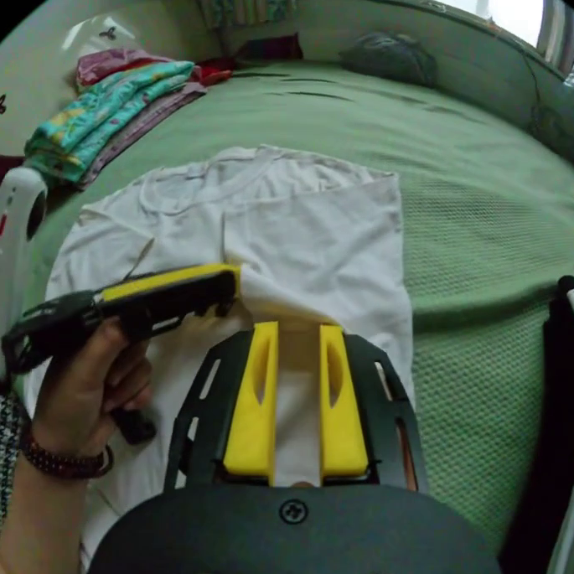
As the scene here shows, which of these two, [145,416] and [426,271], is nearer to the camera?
[145,416]

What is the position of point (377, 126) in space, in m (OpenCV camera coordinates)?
(0.165, -0.319, 0.390)

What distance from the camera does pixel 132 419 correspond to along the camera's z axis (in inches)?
5.71

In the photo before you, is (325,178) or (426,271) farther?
(325,178)

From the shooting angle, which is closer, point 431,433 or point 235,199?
point 431,433

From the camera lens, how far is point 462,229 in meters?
0.243

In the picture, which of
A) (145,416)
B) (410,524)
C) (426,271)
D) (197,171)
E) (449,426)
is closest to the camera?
(410,524)

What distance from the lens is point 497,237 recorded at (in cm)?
23.5

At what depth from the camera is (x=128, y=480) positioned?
0.141m

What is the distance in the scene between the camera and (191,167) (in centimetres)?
33.2

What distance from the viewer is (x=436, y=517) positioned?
29mm

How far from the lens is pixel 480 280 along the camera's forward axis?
20.0 centimetres

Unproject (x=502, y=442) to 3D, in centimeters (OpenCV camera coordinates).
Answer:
(19.0, 12.6, 11.8)

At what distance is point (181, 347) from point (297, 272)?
12.4 centimetres

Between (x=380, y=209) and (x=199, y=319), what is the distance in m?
0.219

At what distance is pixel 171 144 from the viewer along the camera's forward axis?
17.11 inches

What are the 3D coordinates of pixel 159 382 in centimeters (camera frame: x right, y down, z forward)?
(-11.6, 8.0, 18.2)

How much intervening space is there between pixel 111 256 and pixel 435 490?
1.374ft

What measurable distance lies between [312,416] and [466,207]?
0.323 m

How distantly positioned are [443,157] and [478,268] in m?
0.249

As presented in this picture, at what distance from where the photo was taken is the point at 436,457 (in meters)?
0.130

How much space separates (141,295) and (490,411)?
28.4 centimetres

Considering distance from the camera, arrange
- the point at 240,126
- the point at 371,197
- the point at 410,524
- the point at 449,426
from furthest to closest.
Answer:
1. the point at 240,126
2. the point at 371,197
3. the point at 449,426
4. the point at 410,524
